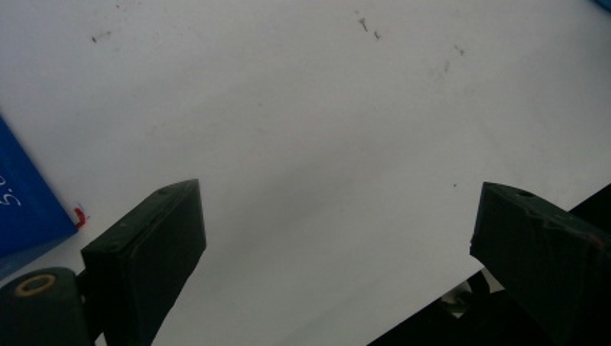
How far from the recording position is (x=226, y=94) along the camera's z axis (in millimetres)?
171

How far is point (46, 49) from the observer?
0.522 ft

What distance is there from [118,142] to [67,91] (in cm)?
3.6

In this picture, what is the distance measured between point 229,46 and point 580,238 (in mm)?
166

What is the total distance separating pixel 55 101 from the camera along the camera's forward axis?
16.1 cm

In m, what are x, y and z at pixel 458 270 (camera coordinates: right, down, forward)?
(0.094, 0.059, 0.190)

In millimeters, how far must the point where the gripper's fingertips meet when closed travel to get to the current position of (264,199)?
70

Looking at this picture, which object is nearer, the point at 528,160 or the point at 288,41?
the point at 288,41

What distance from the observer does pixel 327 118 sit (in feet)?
0.582

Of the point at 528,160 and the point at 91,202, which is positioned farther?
the point at 528,160

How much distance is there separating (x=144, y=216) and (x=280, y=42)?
5.16 inches

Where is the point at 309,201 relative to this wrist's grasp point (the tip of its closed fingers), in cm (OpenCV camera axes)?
(-0.8, 0.8, 6.4)

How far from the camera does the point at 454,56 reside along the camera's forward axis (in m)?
0.185

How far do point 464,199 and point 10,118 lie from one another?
25.3 cm

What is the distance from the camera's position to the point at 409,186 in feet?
0.606

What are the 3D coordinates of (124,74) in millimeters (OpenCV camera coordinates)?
(-96, -52, 164)

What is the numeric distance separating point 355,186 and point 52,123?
16.5cm

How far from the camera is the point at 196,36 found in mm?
167

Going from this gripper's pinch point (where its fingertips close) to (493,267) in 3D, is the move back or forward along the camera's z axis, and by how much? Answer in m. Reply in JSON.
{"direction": "back", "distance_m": 0.028}

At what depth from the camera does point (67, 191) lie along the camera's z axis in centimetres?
16.3

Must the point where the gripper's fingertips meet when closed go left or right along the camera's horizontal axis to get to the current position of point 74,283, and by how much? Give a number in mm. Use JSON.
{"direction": "left", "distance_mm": 54}

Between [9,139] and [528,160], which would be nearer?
[9,139]

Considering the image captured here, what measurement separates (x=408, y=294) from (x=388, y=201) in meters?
0.058

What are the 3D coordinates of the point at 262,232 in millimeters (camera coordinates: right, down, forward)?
(-24, 33, 176)

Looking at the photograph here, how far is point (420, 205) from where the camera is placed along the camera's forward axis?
18.6cm
